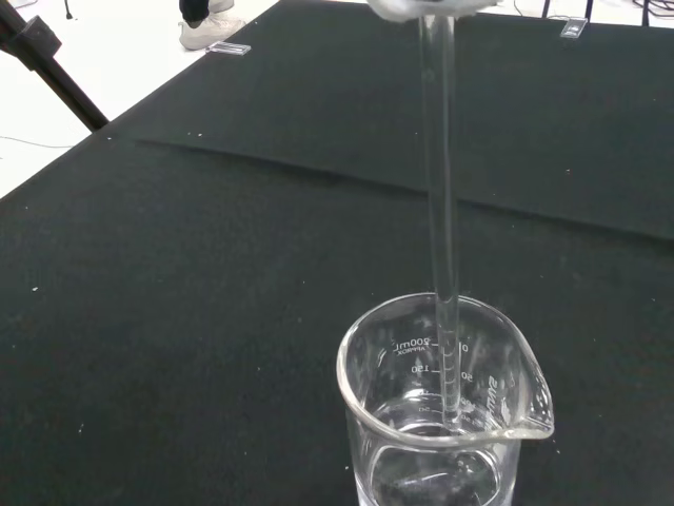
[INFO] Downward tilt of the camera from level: 41 deg
